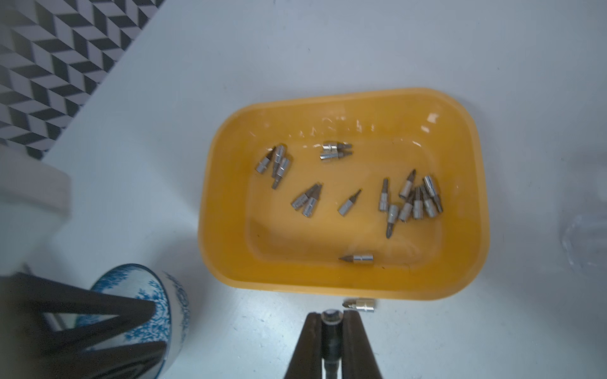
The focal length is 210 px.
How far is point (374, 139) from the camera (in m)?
0.242
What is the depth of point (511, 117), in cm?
22.9
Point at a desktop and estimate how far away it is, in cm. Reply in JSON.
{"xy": [229, 65], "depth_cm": 31.7}
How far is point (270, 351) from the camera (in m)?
0.222
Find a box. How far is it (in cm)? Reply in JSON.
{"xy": [473, 262], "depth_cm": 15.6}
